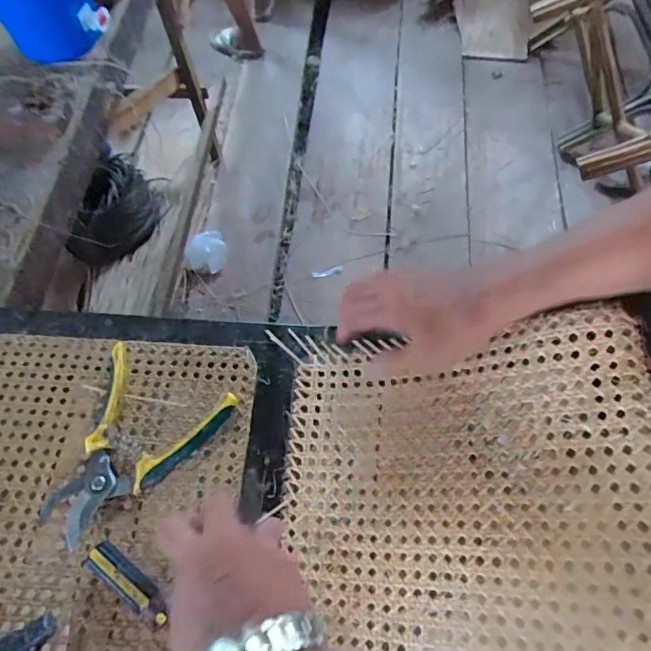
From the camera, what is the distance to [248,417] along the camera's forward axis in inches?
18.71

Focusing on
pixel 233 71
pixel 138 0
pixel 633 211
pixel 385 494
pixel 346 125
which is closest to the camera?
pixel 633 211

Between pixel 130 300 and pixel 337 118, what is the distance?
3.072 ft

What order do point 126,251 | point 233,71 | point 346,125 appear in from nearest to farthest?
point 126,251
point 346,125
point 233,71

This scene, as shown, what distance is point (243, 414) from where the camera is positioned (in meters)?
0.47

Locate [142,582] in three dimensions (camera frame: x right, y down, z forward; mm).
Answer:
(-154, 216, 399)

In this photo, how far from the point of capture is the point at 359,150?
160.9 centimetres

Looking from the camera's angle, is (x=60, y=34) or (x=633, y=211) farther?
(x=60, y=34)

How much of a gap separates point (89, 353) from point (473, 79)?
5.463 feet

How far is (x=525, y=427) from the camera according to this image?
373 mm

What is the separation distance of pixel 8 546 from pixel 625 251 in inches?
21.90

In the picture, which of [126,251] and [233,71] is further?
[233,71]

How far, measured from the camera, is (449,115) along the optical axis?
164.6 cm

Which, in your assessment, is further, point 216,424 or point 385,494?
point 216,424

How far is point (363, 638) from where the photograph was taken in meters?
0.36

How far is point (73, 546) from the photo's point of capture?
41.4 cm

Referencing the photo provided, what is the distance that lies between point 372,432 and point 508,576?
6.14 inches

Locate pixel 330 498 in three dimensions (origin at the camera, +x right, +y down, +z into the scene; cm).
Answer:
(0.5, 15.5, 42.5)

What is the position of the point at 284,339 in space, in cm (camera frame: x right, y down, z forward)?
(-4.4, 1.5, 51.0)

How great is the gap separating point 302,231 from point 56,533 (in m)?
1.18

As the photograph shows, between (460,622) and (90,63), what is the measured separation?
99.8cm

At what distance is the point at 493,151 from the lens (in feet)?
5.24

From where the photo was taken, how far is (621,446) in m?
0.33
